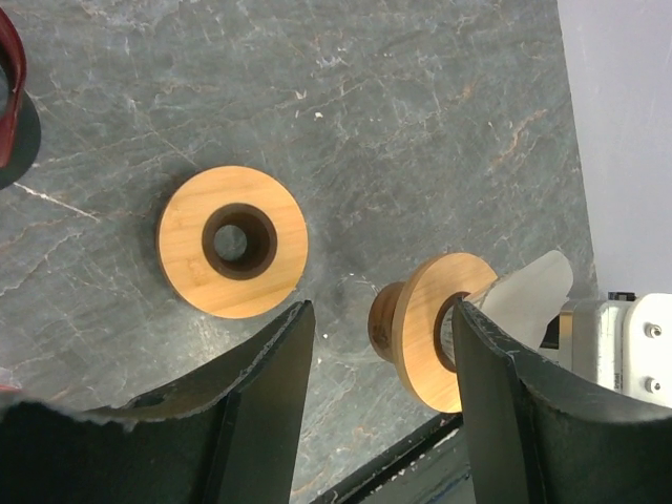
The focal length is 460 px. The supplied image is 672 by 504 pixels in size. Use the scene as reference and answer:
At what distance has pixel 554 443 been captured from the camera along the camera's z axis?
0.189ft

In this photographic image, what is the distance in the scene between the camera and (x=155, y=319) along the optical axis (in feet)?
1.176

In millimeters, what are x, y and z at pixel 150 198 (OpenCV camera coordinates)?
(-138, -40, 357)

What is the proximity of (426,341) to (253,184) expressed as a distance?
18.5 centimetres

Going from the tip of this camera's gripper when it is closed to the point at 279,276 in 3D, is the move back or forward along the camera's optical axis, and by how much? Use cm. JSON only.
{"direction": "forward", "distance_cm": 23.8}

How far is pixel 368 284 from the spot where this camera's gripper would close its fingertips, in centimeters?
32.2

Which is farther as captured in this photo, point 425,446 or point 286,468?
point 425,446

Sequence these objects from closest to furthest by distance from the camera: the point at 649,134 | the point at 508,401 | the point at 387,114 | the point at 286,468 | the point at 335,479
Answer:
the point at 508,401
the point at 286,468
the point at 335,479
the point at 387,114
the point at 649,134

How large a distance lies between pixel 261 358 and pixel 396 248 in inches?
15.90

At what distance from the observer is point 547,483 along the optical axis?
6.2 centimetres

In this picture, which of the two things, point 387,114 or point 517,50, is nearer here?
point 387,114

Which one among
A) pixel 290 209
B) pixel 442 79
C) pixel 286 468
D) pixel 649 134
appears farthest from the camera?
pixel 649 134

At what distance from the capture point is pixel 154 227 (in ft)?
1.177

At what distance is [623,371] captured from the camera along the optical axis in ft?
0.510

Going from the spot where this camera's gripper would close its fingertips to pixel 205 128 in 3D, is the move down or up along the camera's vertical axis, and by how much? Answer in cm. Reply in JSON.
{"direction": "up", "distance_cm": 11.9}

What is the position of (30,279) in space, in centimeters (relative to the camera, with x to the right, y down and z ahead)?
(-19.7, 1.8, 31.7)

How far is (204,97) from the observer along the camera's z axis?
0.381 meters

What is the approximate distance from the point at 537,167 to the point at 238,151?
459 mm

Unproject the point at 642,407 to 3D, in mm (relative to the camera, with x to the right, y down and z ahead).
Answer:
(47, 24, 64)

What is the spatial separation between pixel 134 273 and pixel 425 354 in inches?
8.67

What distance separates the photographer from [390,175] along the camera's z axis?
0.488 m

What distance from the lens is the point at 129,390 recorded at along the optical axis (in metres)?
0.348

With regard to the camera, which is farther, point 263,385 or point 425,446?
point 425,446

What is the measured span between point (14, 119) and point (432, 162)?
15.96 inches

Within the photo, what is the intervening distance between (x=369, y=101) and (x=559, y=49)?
424 mm

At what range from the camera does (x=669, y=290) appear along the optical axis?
27.61 inches

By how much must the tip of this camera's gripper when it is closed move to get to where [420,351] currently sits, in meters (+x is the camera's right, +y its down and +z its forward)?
(0.043, 0.050, 0.161)
